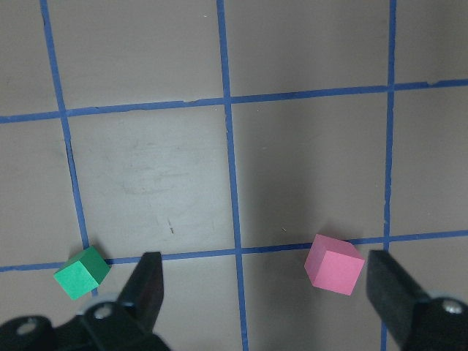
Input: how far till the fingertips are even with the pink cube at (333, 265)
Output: Moving straight along its axis, the tool tip reaches the level of the pink cube at (333, 265) after 30.6 cm.
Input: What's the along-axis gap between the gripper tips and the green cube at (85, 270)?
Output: Counting only the direction the gripper points, the green cube at (85, 270) is ahead of the jaw tips by 30.2 cm.
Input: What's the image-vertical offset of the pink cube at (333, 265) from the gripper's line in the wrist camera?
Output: In the wrist camera image, the vertical offset of the pink cube at (333, 265) from the gripper's pointing line is 15.6 cm down.
